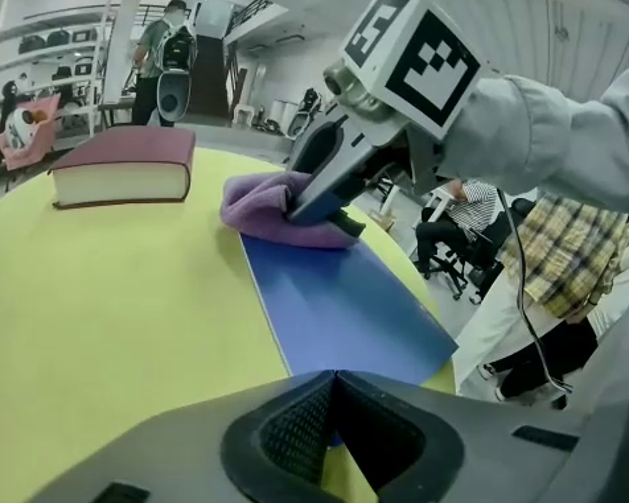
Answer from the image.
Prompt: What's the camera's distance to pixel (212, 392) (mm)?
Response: I'd say 79 millimeters.

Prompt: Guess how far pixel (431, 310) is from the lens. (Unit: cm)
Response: Pixel (431, 310) sits about 18.6 centimeters away.

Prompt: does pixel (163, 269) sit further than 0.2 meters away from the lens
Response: no

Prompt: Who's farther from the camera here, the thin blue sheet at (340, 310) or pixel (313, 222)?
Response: It would be pixel (313, 222).

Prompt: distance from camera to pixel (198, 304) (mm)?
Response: 117 millimeters from the camera.

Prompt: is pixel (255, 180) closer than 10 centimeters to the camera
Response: no

